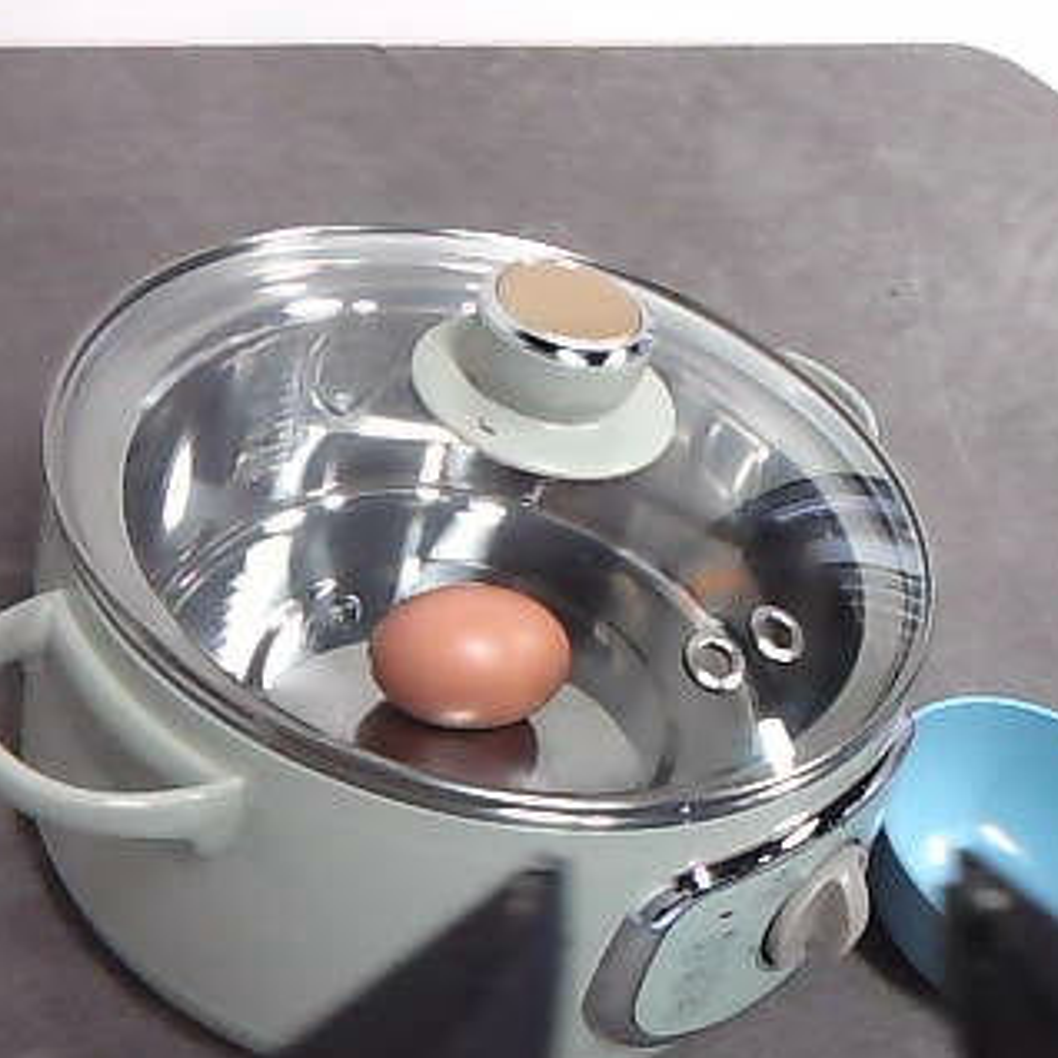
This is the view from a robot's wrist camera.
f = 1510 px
the small brown oval egg near (470, 650) observed depth = 45.9 centimetres.
grip width for the small brown oval egg near (470, 650) = 6.2 centimetres.
